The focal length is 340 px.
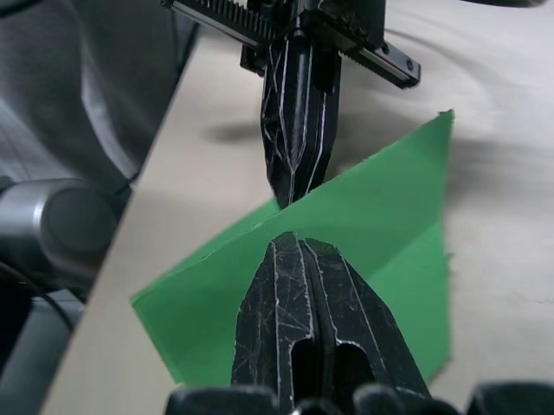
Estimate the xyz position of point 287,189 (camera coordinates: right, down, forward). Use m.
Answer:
(0.004, -0.006, 0.128)

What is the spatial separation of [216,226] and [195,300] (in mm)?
38

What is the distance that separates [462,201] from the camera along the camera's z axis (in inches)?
5.74

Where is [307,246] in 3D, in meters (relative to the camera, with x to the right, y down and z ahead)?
(0.008, 0.010, 0.086)

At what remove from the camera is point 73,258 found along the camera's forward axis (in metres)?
0.28

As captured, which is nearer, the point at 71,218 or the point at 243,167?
the point at 243,167

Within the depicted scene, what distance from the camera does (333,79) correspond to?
136 millimetres

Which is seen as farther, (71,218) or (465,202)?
(71,218)

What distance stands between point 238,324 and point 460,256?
0.10 metres

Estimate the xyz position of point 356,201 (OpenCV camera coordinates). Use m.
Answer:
(0.028, -0.001, 0.123)

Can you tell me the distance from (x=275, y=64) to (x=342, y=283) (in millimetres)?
99

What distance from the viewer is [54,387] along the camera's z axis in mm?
95

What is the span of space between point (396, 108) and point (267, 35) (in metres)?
0.08

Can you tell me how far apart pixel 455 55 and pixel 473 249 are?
0.14m

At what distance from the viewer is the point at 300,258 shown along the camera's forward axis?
7.8 cm

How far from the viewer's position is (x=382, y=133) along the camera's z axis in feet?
0.55

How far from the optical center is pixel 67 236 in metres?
0.28

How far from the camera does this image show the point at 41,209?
265 mm

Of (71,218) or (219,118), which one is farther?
(71,218)

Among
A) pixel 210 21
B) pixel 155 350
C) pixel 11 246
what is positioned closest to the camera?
pixel 155 350

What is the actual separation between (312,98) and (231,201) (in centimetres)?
5.2

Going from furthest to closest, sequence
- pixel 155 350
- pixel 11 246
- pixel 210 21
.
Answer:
pixel 11 246, pixel 210 21, pixel 155 350

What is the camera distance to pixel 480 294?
124mm
